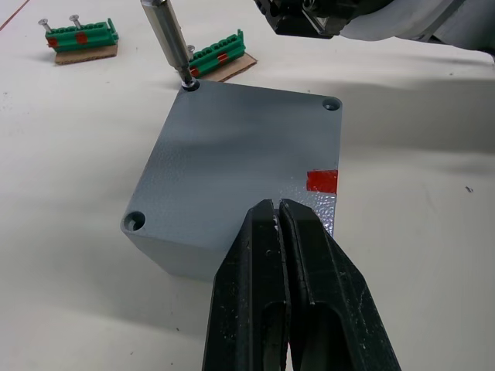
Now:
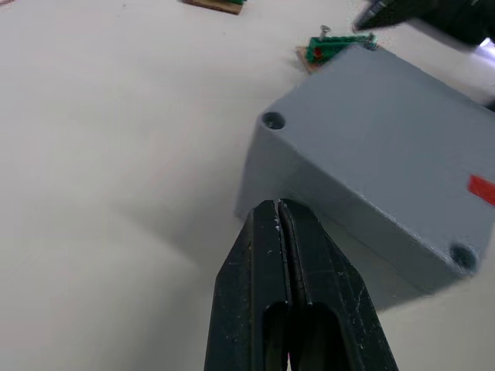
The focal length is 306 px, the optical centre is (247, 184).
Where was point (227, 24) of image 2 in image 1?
[106, 70]
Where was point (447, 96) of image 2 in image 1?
[280, 108]
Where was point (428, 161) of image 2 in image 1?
[258, 193]
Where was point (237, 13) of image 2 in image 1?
[115, 54]
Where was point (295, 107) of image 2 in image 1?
[134, 192]
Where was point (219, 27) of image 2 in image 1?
[99, 78]
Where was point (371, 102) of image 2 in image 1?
[205, 151]
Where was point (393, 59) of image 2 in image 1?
[228, 87]
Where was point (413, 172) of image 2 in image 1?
[243, 212]
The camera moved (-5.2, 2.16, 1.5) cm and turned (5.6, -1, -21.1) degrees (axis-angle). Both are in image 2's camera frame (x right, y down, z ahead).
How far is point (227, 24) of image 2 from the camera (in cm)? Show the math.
Match in image 1: (106, 70)
Lens distortion: small
Without the rotation = (106, 70) rotated by (-5.6, 1, 21.1) degrees = (160, 63)
Parallax in x = 160 - 227 = -67 px
Pixels from centre = 160 - 247 = -87 px
Depth = (focal length · move right - pixels from centre · move ahead) / parallax = (306 · (-5.2) - (-87) · 1.5) / (-67) = (-1591.2 - (-130.5)) / (-67) = -1460.7 / (-67) = 21.8 cm
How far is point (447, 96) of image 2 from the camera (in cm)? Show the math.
Match in image 1: (280, 108)
Lens distortion: small
Without the rotation = (280, 108) rotated by (-5.6, 1, 21.1) degrees = (304, 156)
Parallax in x = 304 - 447 = -143 px
Pixels from centre = 304 - 247 = 57 px
Depth = (focal length · move right - pixels from centre · move ahead) / parallax = (306 · (-5.2) - 57 · 1.5) / (-143) = (-1591.2 - 85.5) / (-143) = -1676.7 / (-143) = 11.7 cm
